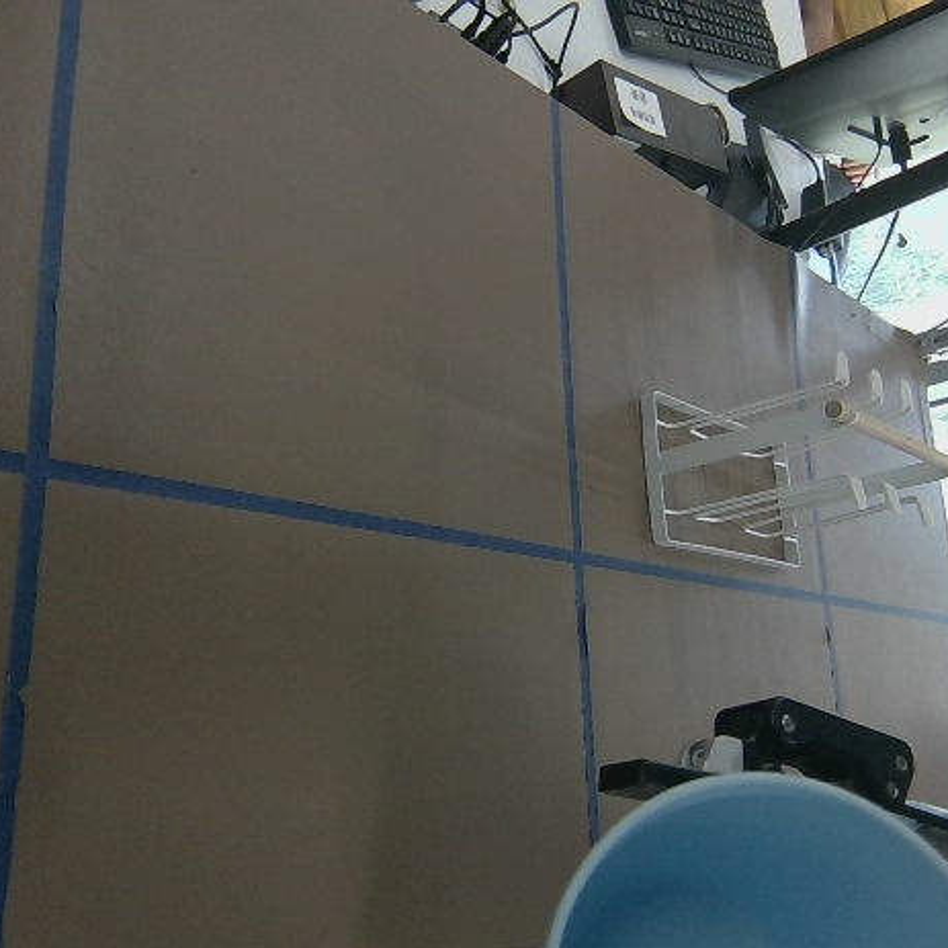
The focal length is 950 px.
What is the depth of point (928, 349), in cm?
132.6
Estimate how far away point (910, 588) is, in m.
1.153
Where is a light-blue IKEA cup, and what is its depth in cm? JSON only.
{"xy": [738, 879], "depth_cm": 25.1}
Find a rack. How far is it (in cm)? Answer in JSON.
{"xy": [725, 496], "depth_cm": 88.6}
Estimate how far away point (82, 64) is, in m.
0.498
